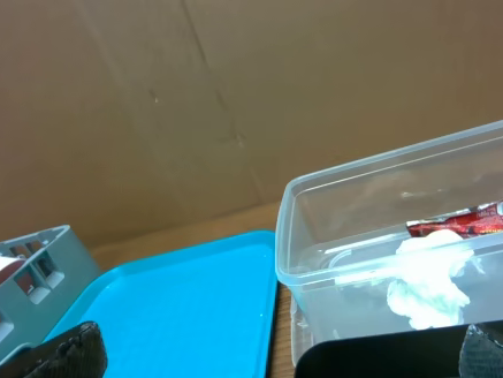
What is the remaining forward travel for the fingers to reach the white tissue at 426,299?
approx. 0.146 m
The red wrapper at 493,218: still ahead of the fingertips after they advance 0.4 m in the direction they face? Return a boolean.
false
The red wrapper at 493,218 sits on which side of the fingers, left or right?
right
How far does the white tissue at 426,299 sit to either side of the jaws?
0.104 m to the right
